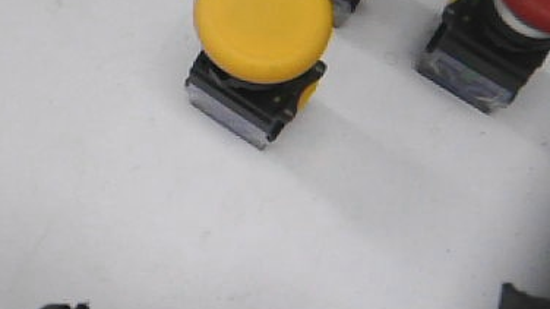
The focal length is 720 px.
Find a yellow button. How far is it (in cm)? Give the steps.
Location: (261, 2)
Endpoints: (195, 16), (331, 16)
Span in pixels = 331 - 195 = 136 px
True span ≈ 3.7 cm
Depth = focal length · true span / span in pixels = 720 · 3.7 / 136 = 19.6 cm
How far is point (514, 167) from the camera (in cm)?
27.4
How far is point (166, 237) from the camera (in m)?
0.252
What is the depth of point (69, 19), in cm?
26.5
